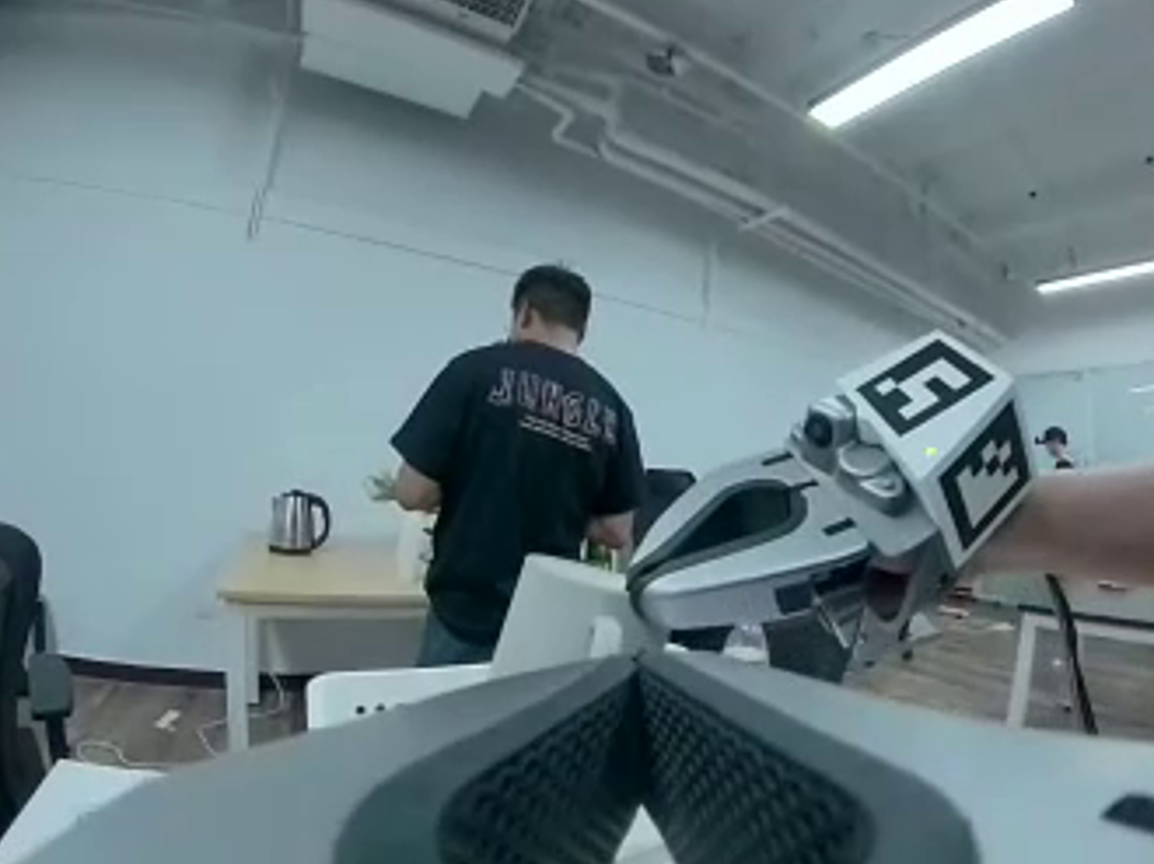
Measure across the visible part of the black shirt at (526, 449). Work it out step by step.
Real span ≈ 49.2 cm
Edges: (434, 536), (601, 381)
Span in pixels = √((601 - 434)² + (536 - 381)²) = 228 px
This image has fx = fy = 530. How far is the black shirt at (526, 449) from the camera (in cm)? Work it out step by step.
Distance = focal length · real span / span in pixels = 530 · 49.2 / 228 = 114.4 cm
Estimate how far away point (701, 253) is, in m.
3.577
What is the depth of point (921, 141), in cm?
361.4
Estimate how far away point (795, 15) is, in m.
2.594
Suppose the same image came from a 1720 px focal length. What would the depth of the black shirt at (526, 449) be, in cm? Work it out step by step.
Distance = focal length · real span / span in pixels = 1720 · 49.2 / 228 = 371.2 cm
